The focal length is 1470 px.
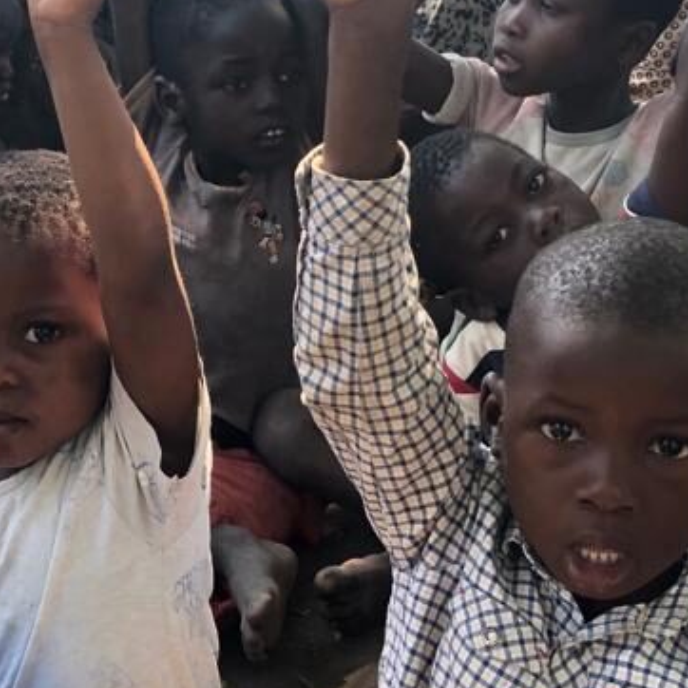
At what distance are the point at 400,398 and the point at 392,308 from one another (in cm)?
10

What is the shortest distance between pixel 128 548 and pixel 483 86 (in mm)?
1652

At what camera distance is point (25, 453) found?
5.65 ft

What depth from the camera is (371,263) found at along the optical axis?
142 centimetres

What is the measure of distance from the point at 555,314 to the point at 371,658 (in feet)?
4.45

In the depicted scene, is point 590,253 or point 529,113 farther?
point 529,113

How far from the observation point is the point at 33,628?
1718mm

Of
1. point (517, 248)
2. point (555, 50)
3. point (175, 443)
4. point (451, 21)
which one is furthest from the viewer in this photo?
point (451, 21)

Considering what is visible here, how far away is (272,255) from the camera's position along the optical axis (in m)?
2.97

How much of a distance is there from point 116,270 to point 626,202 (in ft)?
4.27

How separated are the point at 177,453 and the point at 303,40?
1.51 m

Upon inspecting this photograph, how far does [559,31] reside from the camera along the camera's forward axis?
9.07 feet

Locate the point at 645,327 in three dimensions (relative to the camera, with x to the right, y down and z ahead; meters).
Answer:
(0.28, -0.02, 1.37)

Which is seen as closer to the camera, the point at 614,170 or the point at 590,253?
the point at 590,253

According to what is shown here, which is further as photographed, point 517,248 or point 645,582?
point 517,248

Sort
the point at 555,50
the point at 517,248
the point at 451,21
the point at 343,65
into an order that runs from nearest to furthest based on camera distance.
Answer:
the point at 343,65 → the point at 517,248 → the point at 555,50 → the point at 451,21

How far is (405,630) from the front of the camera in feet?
5.18

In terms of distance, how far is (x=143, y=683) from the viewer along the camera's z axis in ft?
5.70

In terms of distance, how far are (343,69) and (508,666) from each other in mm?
606

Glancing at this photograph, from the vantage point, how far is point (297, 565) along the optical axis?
9.13 ft

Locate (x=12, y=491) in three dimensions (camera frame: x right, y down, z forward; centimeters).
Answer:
(-40, 18, 176)

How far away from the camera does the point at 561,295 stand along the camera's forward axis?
1.42m

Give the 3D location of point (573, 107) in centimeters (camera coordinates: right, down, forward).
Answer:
(44, -46, 287)
